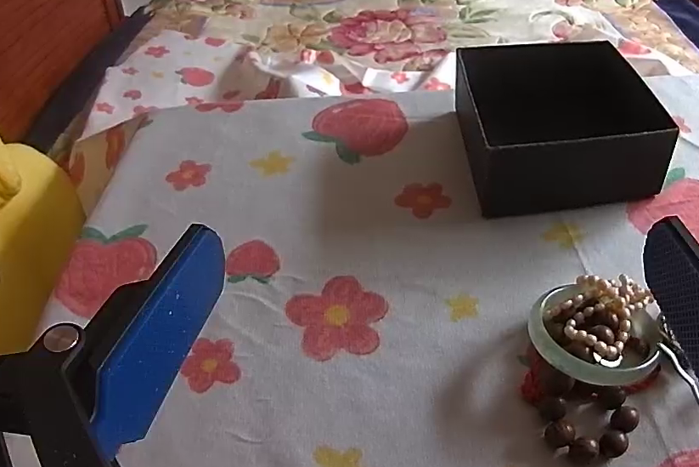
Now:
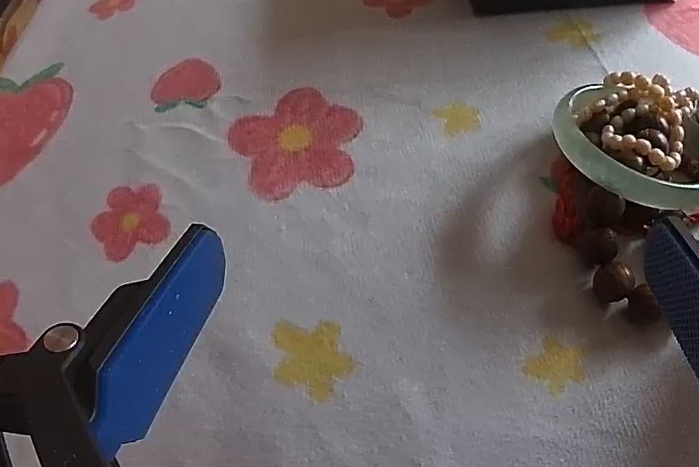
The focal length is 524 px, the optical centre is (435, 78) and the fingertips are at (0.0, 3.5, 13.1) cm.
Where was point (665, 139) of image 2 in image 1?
[611, 333]
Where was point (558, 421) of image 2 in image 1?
out of view
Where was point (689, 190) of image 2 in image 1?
[625, 372]
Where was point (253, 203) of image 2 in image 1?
[305, 361]
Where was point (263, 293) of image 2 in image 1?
[311, 424]
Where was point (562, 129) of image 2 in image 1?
[533, 324]
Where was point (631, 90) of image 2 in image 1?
[593, 291]
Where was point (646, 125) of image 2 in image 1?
[600, 321]
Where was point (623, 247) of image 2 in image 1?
[572, 409]
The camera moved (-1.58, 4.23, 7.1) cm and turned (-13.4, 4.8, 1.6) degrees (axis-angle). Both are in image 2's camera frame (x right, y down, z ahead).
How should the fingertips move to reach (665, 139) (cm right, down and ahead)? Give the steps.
Same point in image 1: (611, 333)
Lens distortion: too large to triangulate
Depth by eye ≈ 17.5 cm
Right of the camera ≈ 8.3 cm
Down from the camera ≈ 2.2 cm
From the fingertips = (right, down, depth) - fingertips = (8.3, 2.2, 17.5) - (0.0, 3.5, 13.1) = (8.3, -1.3, 4.4) cm
Between the fingers? no
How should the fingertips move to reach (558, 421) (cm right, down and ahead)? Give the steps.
Same point in image 1: out of view, so can't triangulate
Depth by eye ≈ 12.7 cm
Right of the camera ≈ 3.6 cm
Down from the camera ≈ 10.1 cm
From the fingertips = (right, down, depth) - fingertips = (3.6, 10.1, 12.7) - (0.0, 3.5, 13.1) = (3.6, 6.6, -0.4) cm
Between the fingers? no
